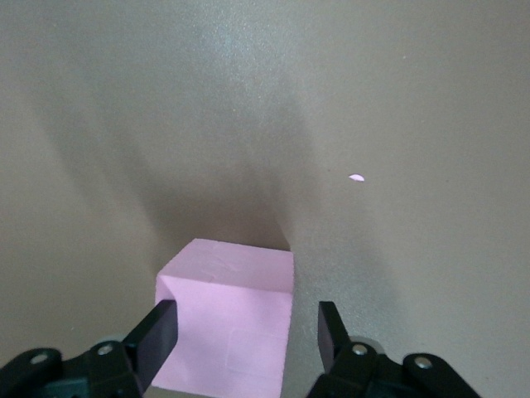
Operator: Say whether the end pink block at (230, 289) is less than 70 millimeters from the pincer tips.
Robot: yes
